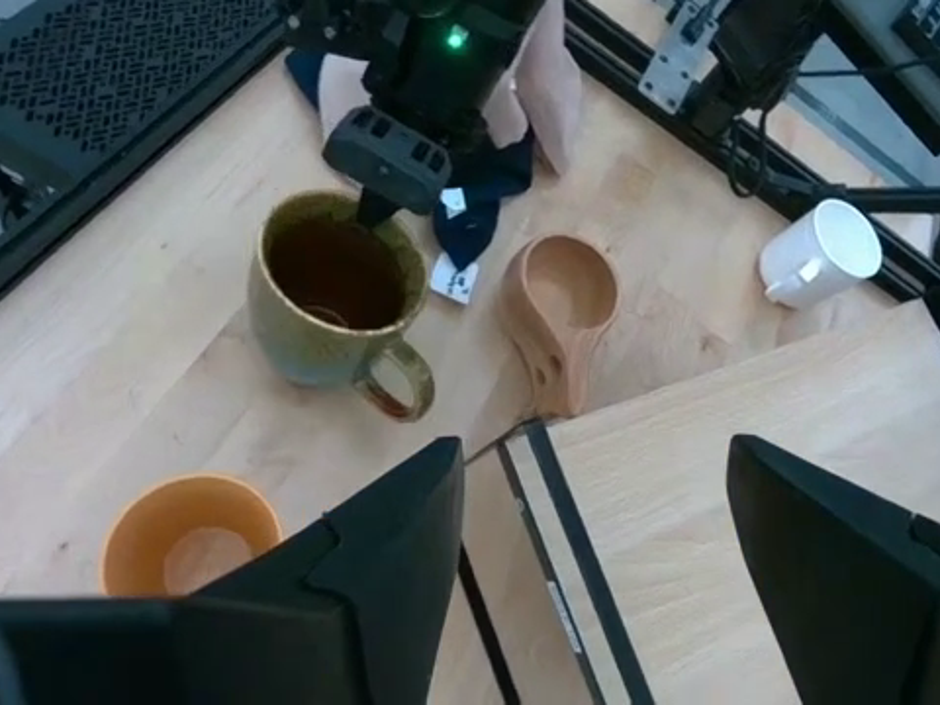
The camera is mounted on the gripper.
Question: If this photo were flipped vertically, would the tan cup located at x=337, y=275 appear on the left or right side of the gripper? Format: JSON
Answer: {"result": "left"}

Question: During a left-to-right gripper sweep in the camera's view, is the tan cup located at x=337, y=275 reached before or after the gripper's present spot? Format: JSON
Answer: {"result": "before"}

